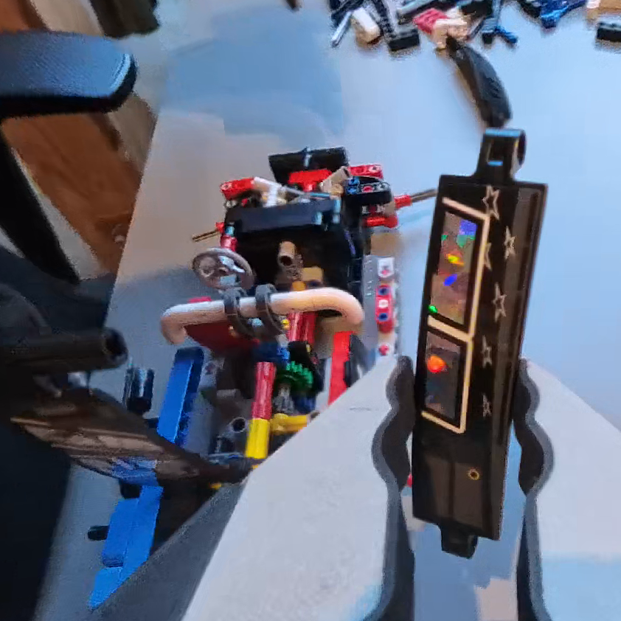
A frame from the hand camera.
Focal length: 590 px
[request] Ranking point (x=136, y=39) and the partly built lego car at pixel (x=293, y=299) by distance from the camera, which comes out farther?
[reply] Point (x=136, y=39).
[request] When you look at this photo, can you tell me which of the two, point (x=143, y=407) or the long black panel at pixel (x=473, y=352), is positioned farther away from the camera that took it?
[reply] Point (x=143, y=407) is more distant.
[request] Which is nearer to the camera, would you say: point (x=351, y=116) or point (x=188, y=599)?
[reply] Should be point (x=188, y=599).
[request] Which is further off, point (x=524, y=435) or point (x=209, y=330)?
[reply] That would be point (x=209, y=330).
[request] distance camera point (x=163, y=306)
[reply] Its depth is about 355 millimetres.
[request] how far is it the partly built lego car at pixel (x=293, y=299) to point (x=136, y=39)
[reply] About 1536 millimetres apart.
